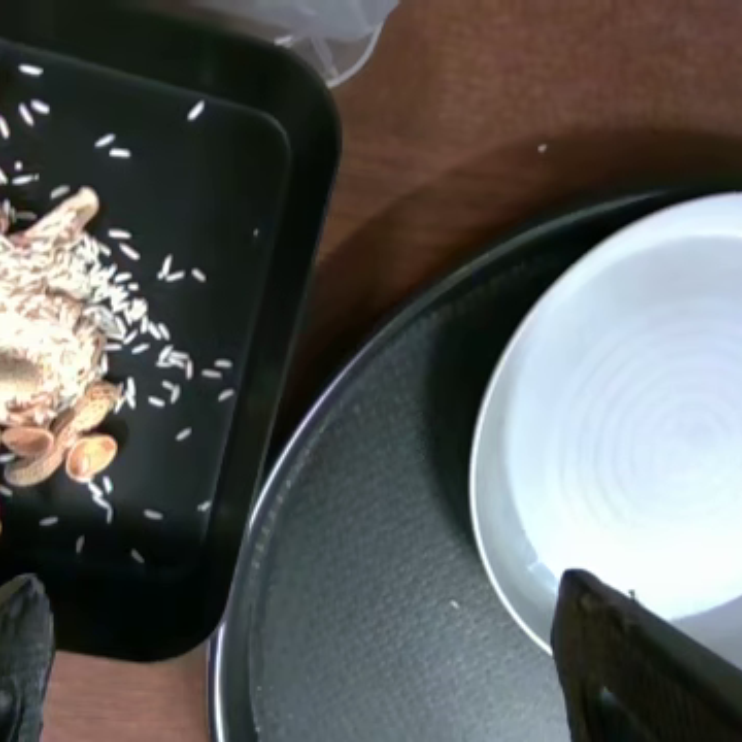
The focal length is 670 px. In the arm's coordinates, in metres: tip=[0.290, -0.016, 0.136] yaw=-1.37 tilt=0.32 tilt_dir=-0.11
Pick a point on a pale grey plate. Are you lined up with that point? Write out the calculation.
Pale grey plate: at (720, 392)
Spot straight below the gripper: (267, 426)
Error right in the image ≈ 0.177 m
Error up in the image ≈ 0.004 m
Image right, in the arm's axes = (cos(yaw), sin(yaw)) = (cos(-1.37), sin(-1.37)) = (0.199, -0.980)
Image up, in the arm's axes = (-sin(yaw), cos(yaw)) = (0.980, 0.199)
Move = error right * image right + error up * image up = 0.177 * (0.199, -0.980) + 0.004 * (0.980, 0.199) = (0.039, -0.173) m
Target = tip + move = (0.290, -0.016) + (0.039, -0.173) = (0.329, -0.189) m
Length of the move = sqrt(0.039^2 + (-0.173)^2) = 0.177 m
Lined up (within 0.02 m)? 0.177 >= 0.02, so no
